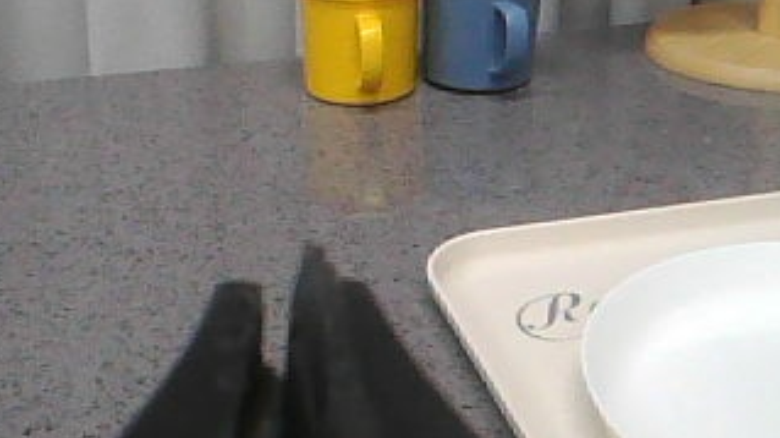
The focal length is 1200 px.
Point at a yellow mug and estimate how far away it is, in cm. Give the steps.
Position in the image: (358, 6)
Endpoints: (304, 34), (416, 34)
Apparent span = 416 - 304 = 112 px
True span ≈ 6.5 cm
Distance from the camera = focal length · true span / apparent span = 1200 · 6.5 / 112 = 69.6 cm
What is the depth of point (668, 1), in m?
0.82
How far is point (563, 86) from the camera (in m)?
0.71
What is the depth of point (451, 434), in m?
0.09
